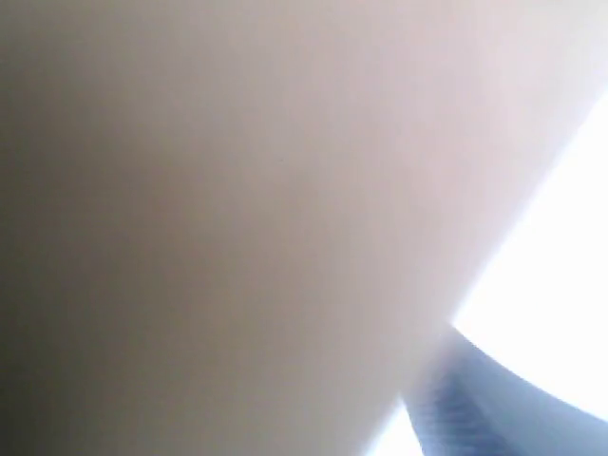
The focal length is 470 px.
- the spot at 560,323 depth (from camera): 21.7cm.
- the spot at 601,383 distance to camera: 21.9cm.
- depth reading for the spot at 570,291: 21.4cm.
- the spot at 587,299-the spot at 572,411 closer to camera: The spot at 572,411.
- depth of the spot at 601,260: 21.0cm.
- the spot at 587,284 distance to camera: 21.2cm.
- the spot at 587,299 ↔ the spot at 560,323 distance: 1.6cm.
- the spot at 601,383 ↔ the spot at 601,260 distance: 5.9cm.
